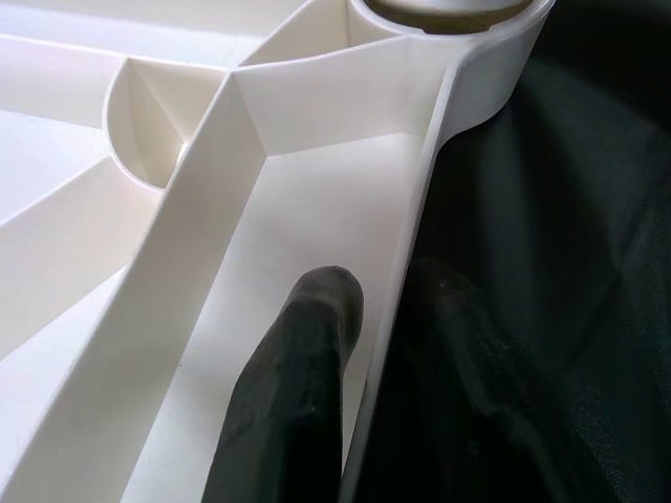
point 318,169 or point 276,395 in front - point 276,395
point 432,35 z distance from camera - 0.117 metres
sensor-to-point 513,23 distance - 0.116 metres
